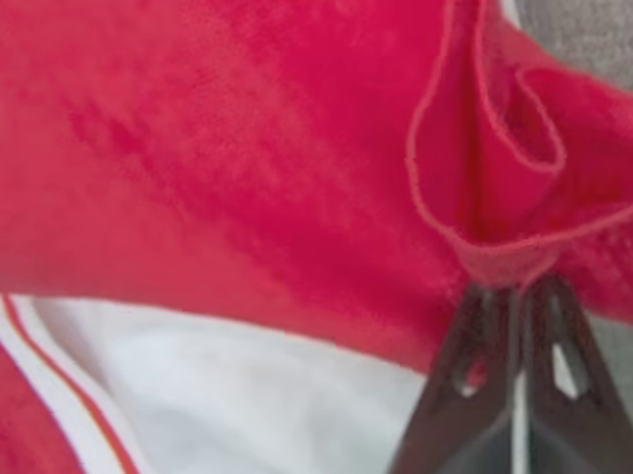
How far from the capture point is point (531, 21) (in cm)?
10.2

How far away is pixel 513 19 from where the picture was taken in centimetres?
10.0

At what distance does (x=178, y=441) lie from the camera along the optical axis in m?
0.140

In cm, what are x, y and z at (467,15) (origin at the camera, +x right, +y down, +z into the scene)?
(1.9, -2.8, 9.7)

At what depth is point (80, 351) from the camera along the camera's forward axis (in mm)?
143

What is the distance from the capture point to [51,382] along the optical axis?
0.149m

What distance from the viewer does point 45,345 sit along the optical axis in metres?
0.146

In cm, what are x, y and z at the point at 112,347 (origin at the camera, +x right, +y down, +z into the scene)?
(-3.2, 1.8, 13.7)

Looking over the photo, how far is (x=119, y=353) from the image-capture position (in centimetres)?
13.6

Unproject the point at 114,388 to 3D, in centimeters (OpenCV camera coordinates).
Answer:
(-3.3, 2.5, 14.2)

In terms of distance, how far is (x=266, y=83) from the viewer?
0.365 ft

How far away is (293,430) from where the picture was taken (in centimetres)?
12.6
